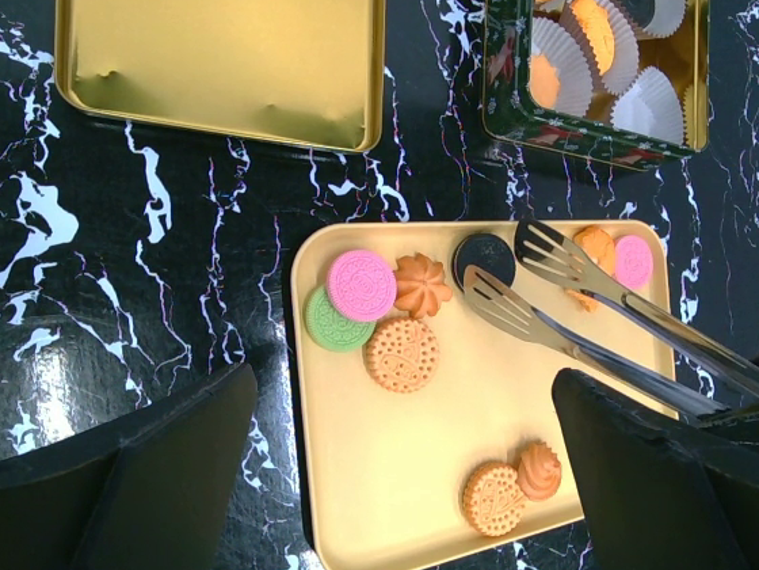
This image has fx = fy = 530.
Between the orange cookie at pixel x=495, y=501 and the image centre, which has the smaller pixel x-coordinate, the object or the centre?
the centre
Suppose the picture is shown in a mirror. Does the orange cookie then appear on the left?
yes
